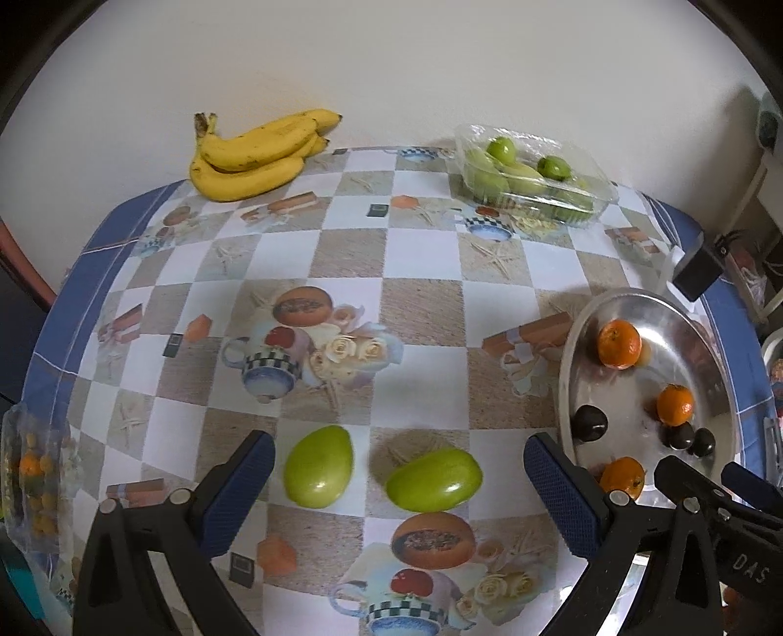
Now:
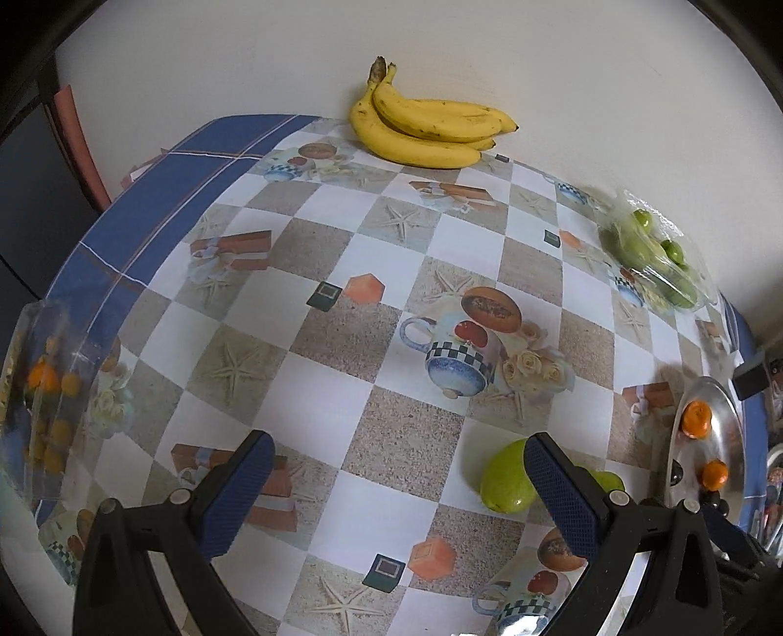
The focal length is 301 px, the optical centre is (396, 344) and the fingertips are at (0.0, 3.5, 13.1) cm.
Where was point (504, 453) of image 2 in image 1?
[299, 447]
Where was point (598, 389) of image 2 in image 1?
[441, 351]
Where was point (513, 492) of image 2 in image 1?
[307, 486]
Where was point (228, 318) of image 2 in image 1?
[122, 383]
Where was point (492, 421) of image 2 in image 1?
[303, 417]
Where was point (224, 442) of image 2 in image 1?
[130, 476]
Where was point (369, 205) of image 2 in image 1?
[204, 252]
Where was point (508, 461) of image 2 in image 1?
[302, 455]
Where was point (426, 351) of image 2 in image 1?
[242, 366]
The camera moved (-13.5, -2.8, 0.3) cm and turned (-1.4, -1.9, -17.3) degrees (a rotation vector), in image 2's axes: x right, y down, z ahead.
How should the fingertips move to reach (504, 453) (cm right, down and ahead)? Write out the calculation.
Same point in image 1: (299, 447)
Lens distortion: too large to triangulate
Depth ≈ 16.5 cm
Right of the camera ≈ 6.5 cm
Down from the camera ≈ 6.6 cm
Offset = (right, down, depth) - fingertips = (6.5, 6.6, 16.5) - (0.0, 3.5, 13.1) = (6.5, 3.1, 3.4) cm
Between the fingers? no
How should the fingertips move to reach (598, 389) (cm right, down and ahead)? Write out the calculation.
Same point in image 1: (441, 351)
Lens distortion: too large to triangulate
Depth ≈ 21.3 cm
Right of the camera ≈ 17.2 cm
Down from the camera ≈ 3.8 cm
Offset = (right, down, depth) - fingertips = (17.2, 3.8, 21.3) - (0.0, 3.5, 13.1) = (17.2, 0.3, 8.2) cm
Between the fingers? no
